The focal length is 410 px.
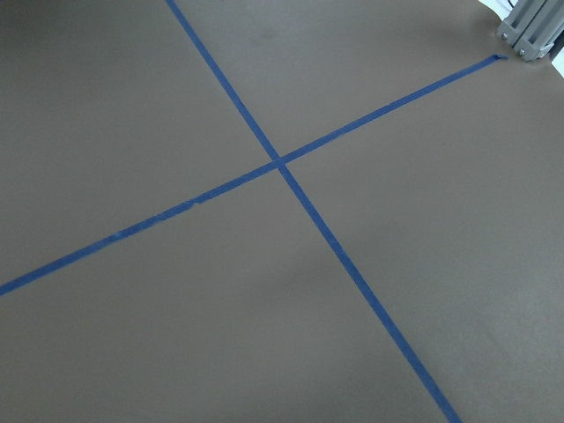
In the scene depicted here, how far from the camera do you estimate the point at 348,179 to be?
45.3 centimetres

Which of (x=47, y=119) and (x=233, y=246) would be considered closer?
(x=233, y=246)

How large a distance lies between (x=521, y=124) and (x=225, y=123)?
14.29 inches

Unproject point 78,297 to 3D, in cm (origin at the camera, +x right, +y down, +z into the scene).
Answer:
(-19.0, 8.1, 37.8)

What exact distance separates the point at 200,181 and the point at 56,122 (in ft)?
0.597

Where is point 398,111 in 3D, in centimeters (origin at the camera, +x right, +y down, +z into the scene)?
(14.2, -12.1, 50.0)

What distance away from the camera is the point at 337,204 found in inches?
17.30

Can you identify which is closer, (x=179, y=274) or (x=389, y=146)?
(x=179, y=274)

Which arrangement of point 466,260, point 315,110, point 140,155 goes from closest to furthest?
point 466,260 < point 140,155 < point 315,110

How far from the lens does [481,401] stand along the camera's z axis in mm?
363

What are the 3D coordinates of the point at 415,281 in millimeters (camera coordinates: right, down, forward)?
(132, 71, 407)

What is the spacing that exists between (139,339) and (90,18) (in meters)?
0.426

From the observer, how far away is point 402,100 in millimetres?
508

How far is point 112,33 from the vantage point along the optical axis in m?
0.525

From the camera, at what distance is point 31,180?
42.7 centimetres

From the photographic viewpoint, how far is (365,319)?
15.26 inches

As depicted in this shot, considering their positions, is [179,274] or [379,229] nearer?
[179,274]

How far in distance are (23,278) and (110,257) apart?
0.080 metres

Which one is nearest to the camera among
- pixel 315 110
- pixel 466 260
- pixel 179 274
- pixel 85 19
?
pixel 179 274

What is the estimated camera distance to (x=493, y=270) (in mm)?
418

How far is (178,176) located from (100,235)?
0.323ft

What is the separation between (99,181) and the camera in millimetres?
431

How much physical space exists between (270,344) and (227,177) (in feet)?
0.592
